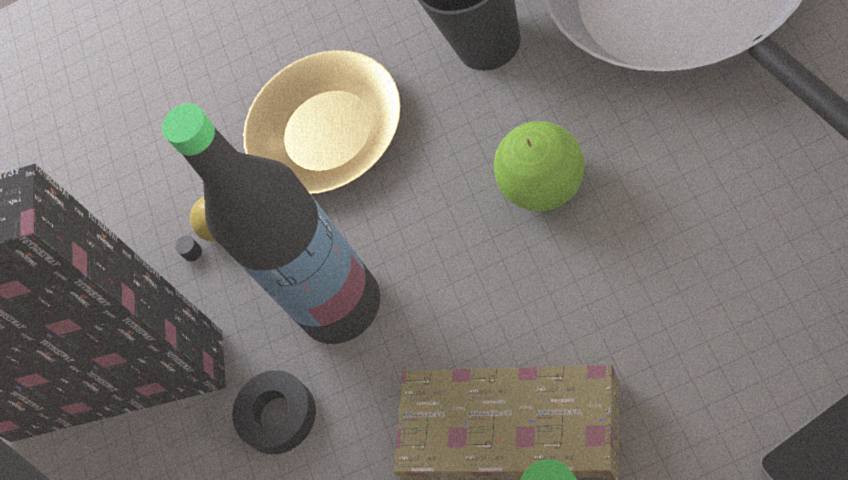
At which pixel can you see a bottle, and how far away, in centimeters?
(277,232), 90.3 centimeters

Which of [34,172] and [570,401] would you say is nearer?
[34,172]

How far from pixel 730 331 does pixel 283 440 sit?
0.366m

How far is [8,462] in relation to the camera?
2.302 feet

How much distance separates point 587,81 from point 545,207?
146 millimetres

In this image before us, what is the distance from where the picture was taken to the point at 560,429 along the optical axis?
0.936 meters

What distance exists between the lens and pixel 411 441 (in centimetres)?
96.5

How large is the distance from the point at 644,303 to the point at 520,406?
13.7 cm

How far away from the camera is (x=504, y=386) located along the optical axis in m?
0.964

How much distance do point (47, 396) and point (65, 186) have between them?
0.869 feet

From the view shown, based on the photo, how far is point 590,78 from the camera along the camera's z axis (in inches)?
43.73

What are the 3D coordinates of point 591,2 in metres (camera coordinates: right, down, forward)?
(0.152, -0.216, 1.142)

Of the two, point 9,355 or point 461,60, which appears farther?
point 461,60

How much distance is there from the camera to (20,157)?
1264mm

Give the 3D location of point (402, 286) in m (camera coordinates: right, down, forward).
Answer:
(-0.018, 0.040, 1.072)

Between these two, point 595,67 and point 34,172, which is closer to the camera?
point 34,172

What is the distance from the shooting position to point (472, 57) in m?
1.125

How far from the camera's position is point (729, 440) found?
934mm
